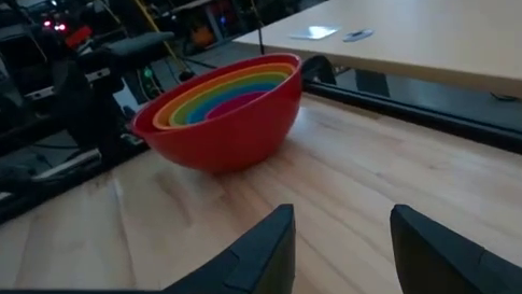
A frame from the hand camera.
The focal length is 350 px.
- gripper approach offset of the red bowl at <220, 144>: 12.4in.
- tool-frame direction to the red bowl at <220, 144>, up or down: Down.
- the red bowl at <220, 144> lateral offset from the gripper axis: Left 4.8in.
